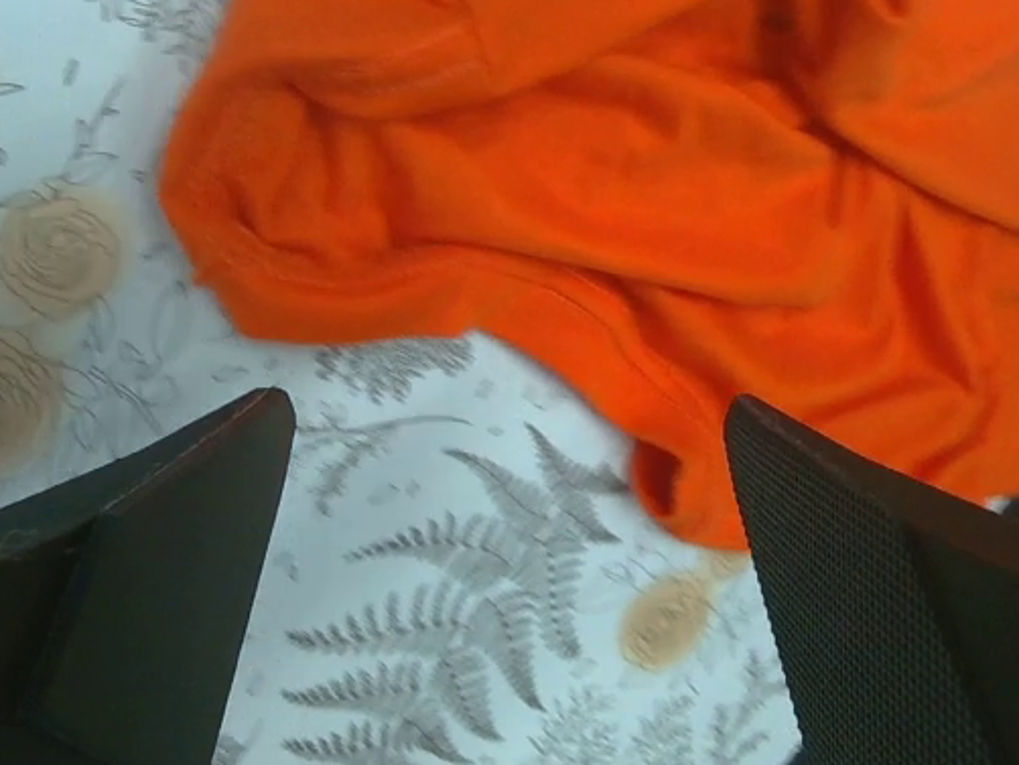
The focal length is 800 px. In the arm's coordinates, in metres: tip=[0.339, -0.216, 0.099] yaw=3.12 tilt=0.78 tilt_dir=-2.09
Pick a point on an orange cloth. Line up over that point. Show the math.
Orange cloth: at (784, 112)
Going straight down, the gripper lands at: (395, 333)
Error right in the image ≈ 0.123 m
Error up in the image ≈ 0.059 m
Image right, in the arm's axes = (cos(yaw), sin(yaw)) = (cos(3.12), sin(3.12)) = (-1.000, 0.022)
Image up, in the arm's axes = (-sin(yaw), cos(yaw)) = (-0.022, -1.000)
Move = error right * image right + error up * image up = 0.123 * (-1.000, 0.022) + 0.059 * (-0.022, -1.000) = (-0.124, -0.056) m
Target = tip + move = (0.339, -0.216) + (-0.124, -0.056) = (0.215, -0.272) m
Distance to move = sqrt((-0.124)^2 + (-0.056)^2) = 0.136 m
Lined up already (within 0.02 m)? 0.136 >= 0.02, so no
